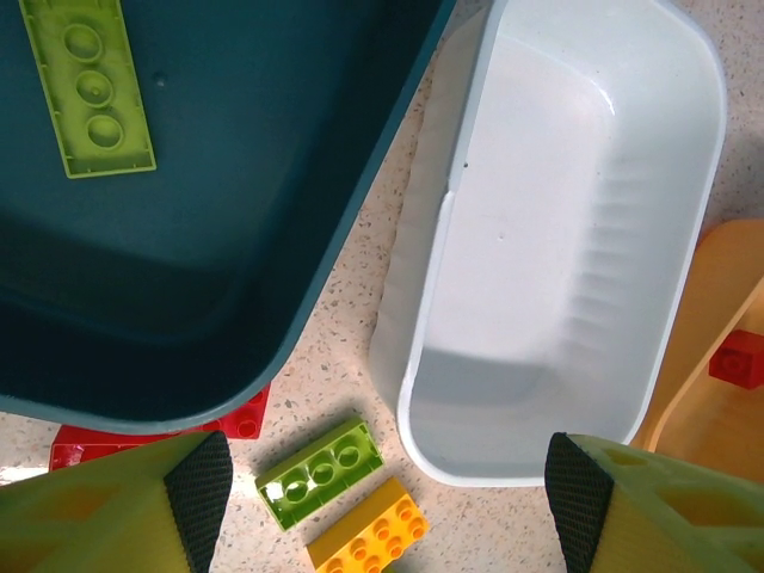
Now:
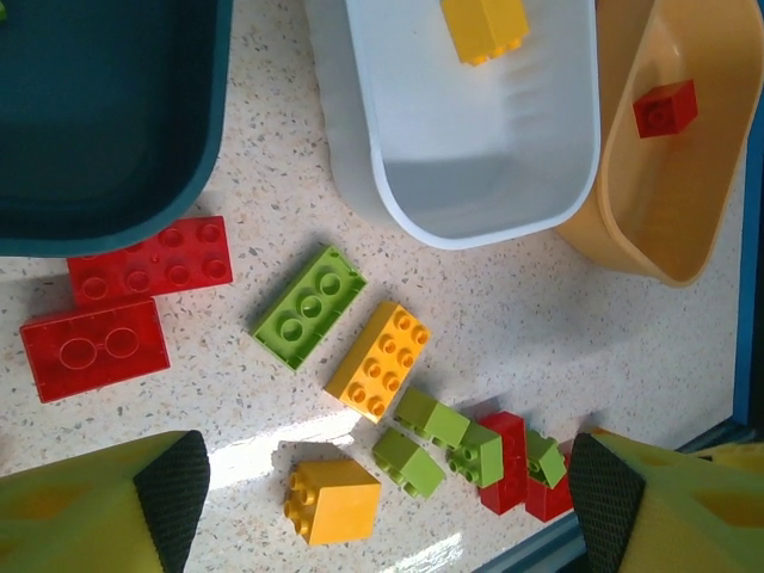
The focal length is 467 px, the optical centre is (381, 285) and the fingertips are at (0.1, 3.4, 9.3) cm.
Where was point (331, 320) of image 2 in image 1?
[336, 490]
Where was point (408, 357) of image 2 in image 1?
[397, 547]
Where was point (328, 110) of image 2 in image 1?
[388, 296]
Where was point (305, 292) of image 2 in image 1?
[322, 455]
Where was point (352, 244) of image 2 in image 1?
[384, 416]
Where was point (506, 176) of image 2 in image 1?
[541, 390]
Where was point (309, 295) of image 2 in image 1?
[326, 462]
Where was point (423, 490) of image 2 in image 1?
out of view
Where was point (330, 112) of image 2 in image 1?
[388, 299]
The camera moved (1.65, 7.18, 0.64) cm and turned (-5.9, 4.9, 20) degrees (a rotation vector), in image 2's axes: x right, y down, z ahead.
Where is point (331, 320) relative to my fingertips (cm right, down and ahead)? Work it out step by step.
Same point in image 1: (336, 490)
Lens distortion: small
With the camera's turn undone = (336, 490) rotated by (5.9, -4.9, -20) degrees = (361, 446)
Parallax in y = 446 − 320 = 126 px
Pixels from centre = 446 − 285 = 161 px
Depth = (focal length × move down − pixels from centre × move ahead) / parallax = (467 × 7.18 − 161 × 0.64) / 126 = (3353.06 − 103.04) / 126 = 3250.02 / 126 = 25.8 cm
Right of the camera = (x − centre x) × depth / focal length = (331 − 381) × 25.8 / 467 = -2.8 cm
Down from the camera = (y − centre y) × depth / focal length = (320 − 285) × 25.8 / 467 = 1.9 cm
From the fingertips = (right, down, depth) − fingertips = (-2.8, 1.9, 25.8) − (0.1, 3.4, 9.3) = (-2.9, -1.5, 16.5) cm
Between the fingers? no
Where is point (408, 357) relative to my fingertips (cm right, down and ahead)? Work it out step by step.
Same point in image 1: (397, 547)
Lens distortion: small
With the camera's turn undone = (397, 547) rotated by (5.9, -4.9, -20) degrees = (434, 473)
Parallax in y = 473 − 357 = 116 px
Pixels from centre = 473 − 285 = 188 px
Depth = (focal length × move down − pixels from centre × move ahead) / parallax = (467 × 7.18 − 188 × 0.64) / 116 = (3353.06 − 120.32) / 116 = 3232.74 / 116 = 27.9 cm
Right of the camera = (x − centre x) × depth / focal length = (408 − 381) × 27.9 / 467 = 1.6 cm
Down from the camera = (y − centre y) × depth / focal length = (357 − 285) × 27.9 / 467 = 4.3 cm
From the fingertips = (right, down, depth) − fingertips = (1.6, 4.3, 27.9) − (0.1, 3.4, 9.3) = (1.5, 0.9, 18.6) cm
Between the fingers? no
